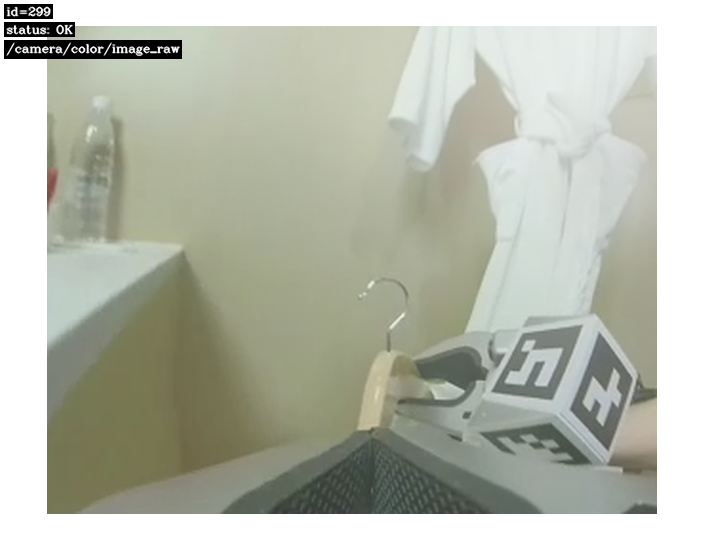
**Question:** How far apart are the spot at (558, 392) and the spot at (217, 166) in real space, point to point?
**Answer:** 20.3 inches

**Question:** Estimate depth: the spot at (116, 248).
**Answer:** 13.5 inches

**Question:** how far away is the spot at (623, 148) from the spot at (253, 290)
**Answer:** 25.1 inches

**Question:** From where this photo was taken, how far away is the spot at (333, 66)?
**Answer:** 19.3 inches

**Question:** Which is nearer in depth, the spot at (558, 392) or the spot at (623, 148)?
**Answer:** the spot at (558, 392)

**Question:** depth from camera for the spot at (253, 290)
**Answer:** 19.5 inches

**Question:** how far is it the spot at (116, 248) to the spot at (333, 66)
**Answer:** 18.9 inches

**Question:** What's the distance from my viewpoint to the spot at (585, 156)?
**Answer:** 12.8 inches

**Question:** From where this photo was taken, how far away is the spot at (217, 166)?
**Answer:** 17.5 inches

